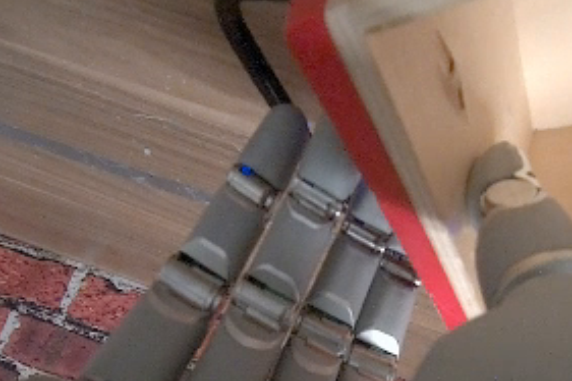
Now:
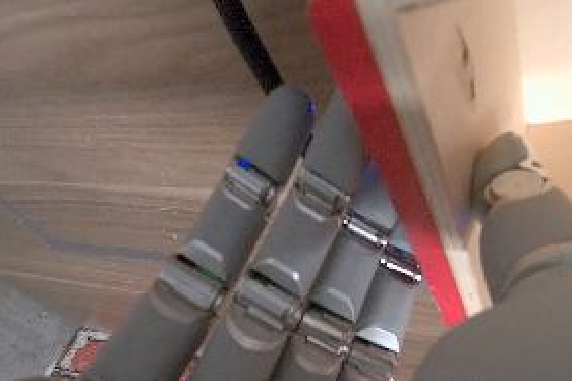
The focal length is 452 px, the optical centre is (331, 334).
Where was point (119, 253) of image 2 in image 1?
[49, 147]
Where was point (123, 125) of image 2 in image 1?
out of view
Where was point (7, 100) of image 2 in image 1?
out of view
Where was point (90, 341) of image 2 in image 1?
out of view
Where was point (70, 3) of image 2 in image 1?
out of view
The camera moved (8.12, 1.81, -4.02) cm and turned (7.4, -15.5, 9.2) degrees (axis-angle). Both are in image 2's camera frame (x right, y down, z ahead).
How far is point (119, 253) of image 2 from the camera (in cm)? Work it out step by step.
Same point in image 1: (49, 147)
Lens distortion: small, but non-square pixels can throw off triangulation
Estimated depth ~ 44.6 cm
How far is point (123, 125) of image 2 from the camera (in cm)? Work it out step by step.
Same point in image 1: out of view, so can't triangulate
Estimated depth ~ 27.4 cm
